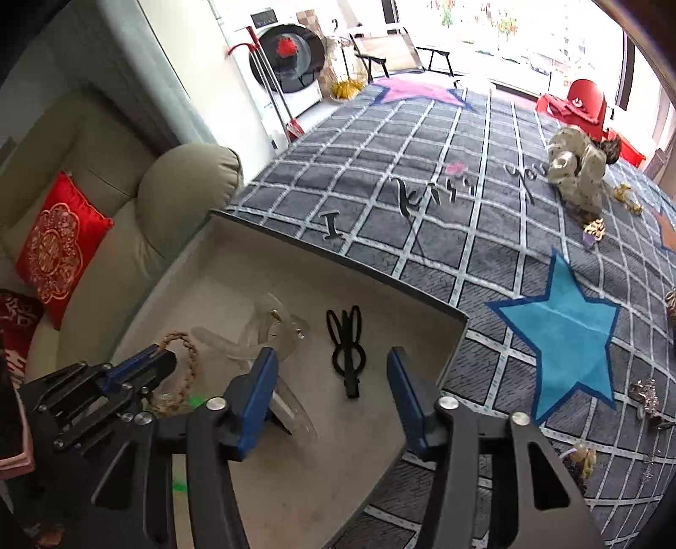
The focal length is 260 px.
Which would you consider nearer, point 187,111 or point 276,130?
point 187,111

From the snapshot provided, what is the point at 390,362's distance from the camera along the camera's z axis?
0.108 m

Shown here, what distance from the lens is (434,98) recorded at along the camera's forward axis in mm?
298

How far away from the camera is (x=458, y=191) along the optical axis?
194 millimetres

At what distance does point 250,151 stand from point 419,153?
0.984 m

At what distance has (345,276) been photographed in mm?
149

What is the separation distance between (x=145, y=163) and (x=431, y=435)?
3.456ft

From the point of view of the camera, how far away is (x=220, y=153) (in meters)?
0.439

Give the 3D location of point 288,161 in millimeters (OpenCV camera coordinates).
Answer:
(-47, -144, 267)

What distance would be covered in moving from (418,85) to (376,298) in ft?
1.411

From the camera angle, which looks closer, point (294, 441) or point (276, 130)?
point (294, 441)

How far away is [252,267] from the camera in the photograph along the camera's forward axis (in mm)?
194

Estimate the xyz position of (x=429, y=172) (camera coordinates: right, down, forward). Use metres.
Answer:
(0.092, -0.108, 0.212)

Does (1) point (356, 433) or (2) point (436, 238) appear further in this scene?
(2) point (436, 238)

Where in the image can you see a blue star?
(562, 333)

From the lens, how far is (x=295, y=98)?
1.372m

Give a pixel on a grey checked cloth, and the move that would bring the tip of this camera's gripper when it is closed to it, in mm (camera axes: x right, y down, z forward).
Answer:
(443, 178), offset (101, -137, 76)

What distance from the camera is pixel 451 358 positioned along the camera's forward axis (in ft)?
0.356

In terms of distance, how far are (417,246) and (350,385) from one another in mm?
106
